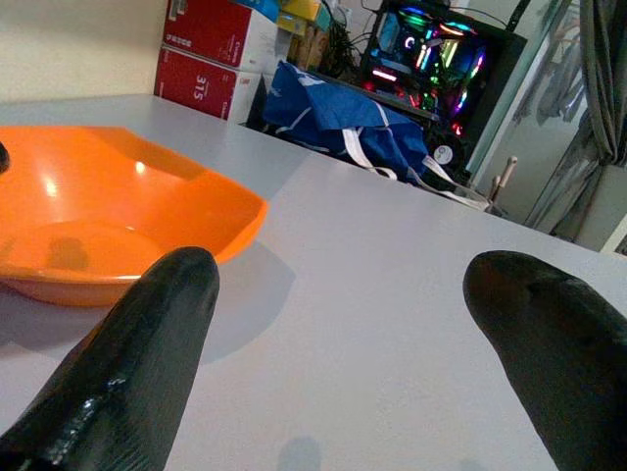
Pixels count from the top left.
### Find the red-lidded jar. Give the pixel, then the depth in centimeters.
not in this picture

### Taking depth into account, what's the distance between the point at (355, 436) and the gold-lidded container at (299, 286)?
not in this picture

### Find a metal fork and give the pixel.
can't see any metal fork

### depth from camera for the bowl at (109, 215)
~28.7 centimetres

